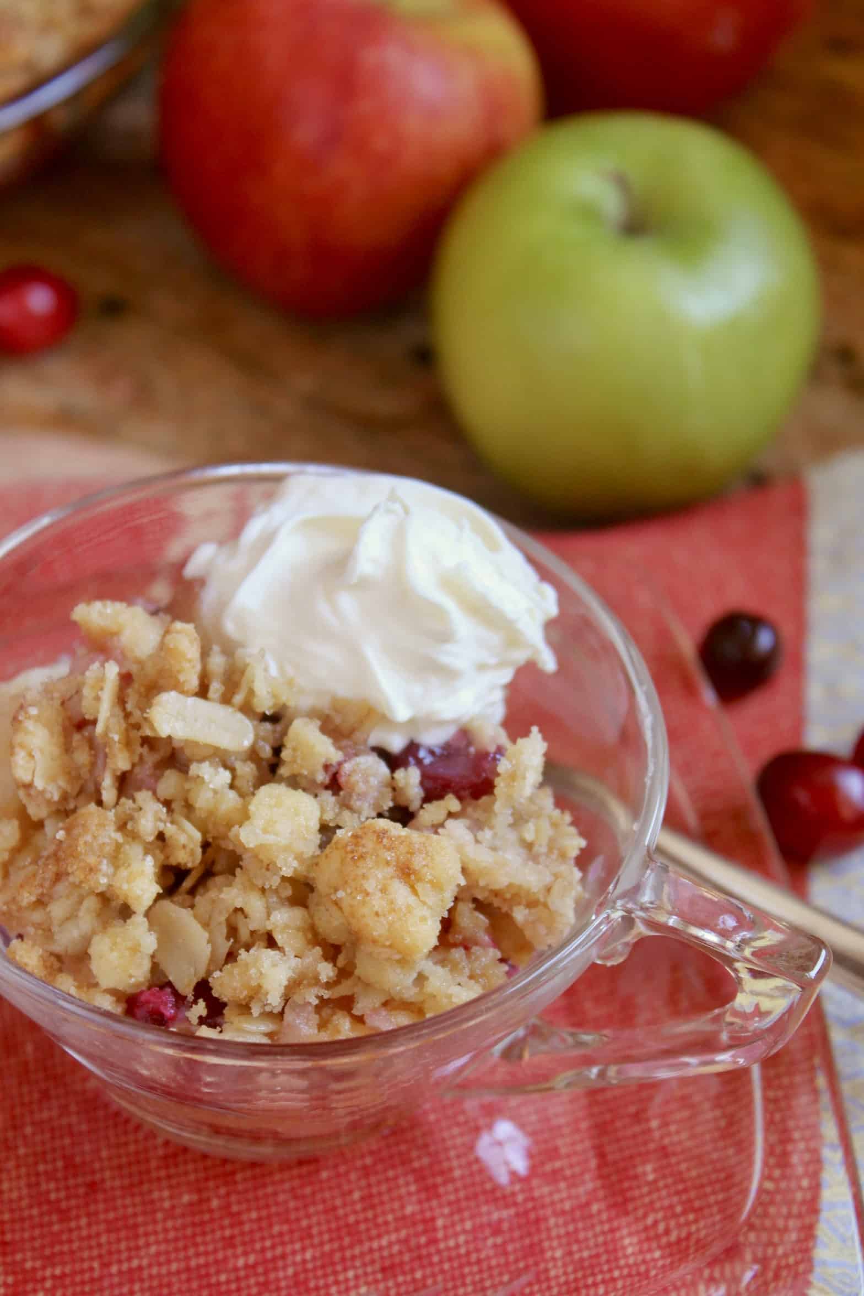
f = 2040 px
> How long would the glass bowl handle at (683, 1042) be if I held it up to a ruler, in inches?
2.0
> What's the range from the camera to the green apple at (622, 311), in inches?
14.9
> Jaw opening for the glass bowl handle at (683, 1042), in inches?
1.0
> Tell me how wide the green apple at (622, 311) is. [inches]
2.9
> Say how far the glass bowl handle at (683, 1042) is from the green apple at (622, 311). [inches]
6.0
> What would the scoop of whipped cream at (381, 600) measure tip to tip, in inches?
2.0
